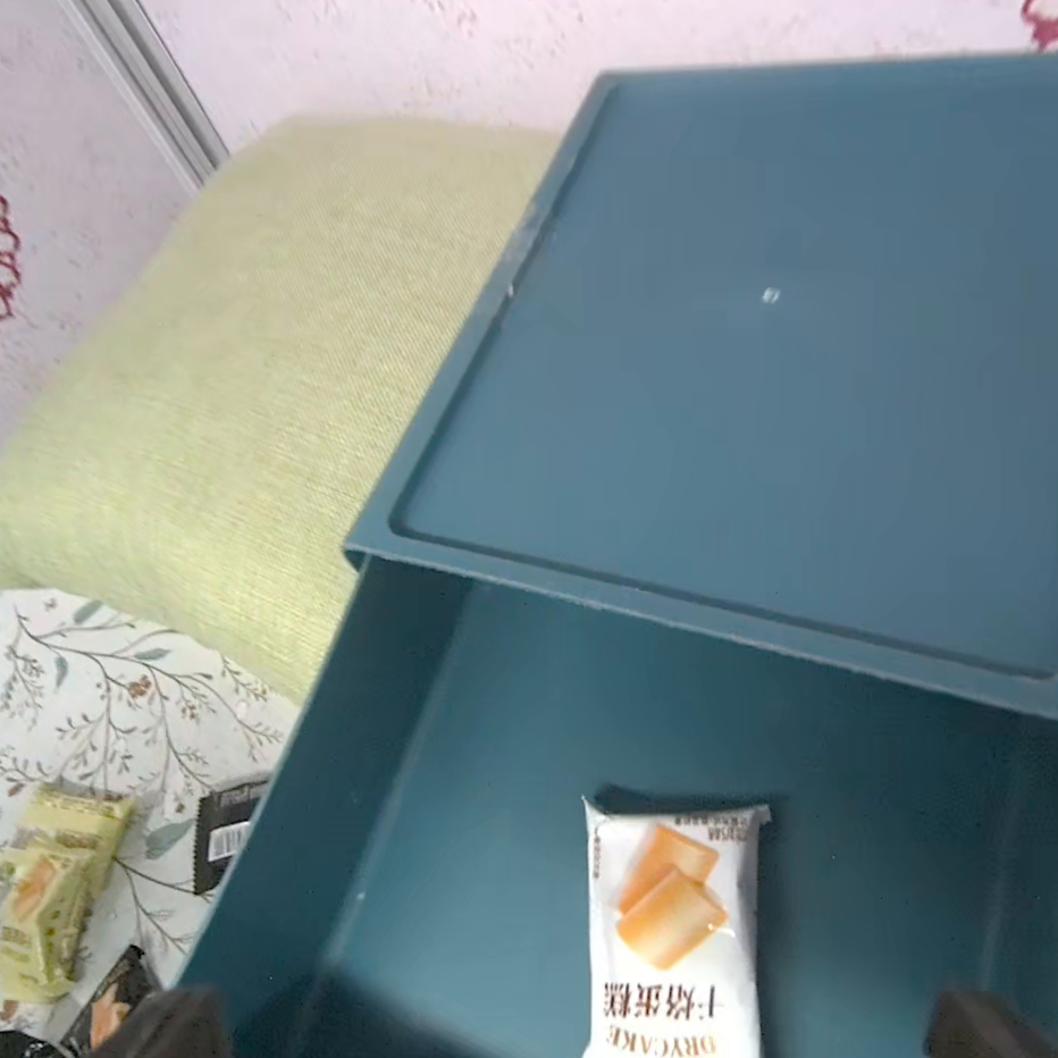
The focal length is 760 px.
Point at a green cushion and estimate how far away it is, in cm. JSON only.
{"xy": [193, 460], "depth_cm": 38.7}
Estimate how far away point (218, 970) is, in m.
0.193
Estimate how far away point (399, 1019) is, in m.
0.222
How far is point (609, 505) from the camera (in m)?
0.195
